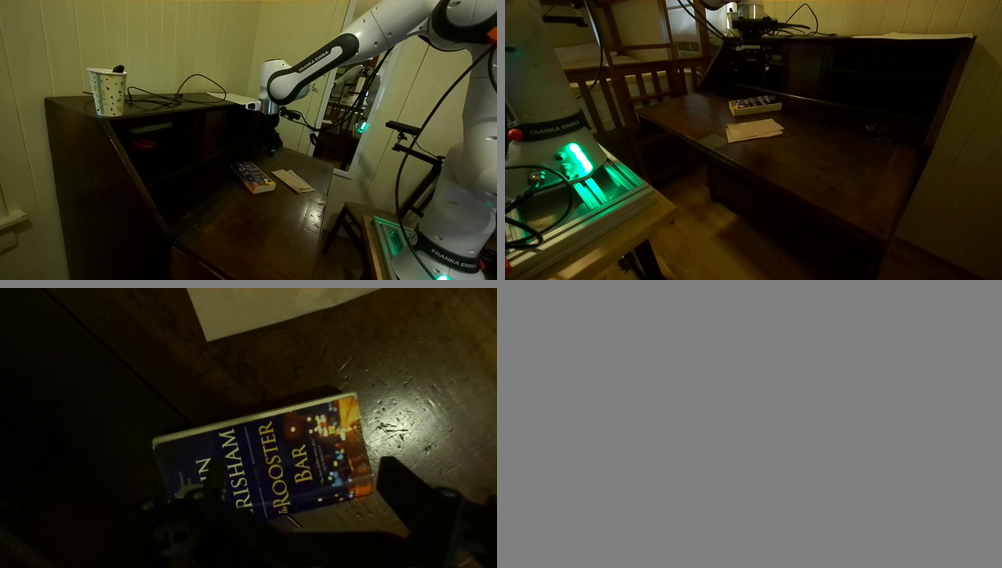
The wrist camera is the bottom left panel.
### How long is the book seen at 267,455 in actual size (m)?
0.188 m

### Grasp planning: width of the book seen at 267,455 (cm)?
9.9 cm

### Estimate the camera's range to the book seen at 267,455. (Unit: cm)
26.1 cm

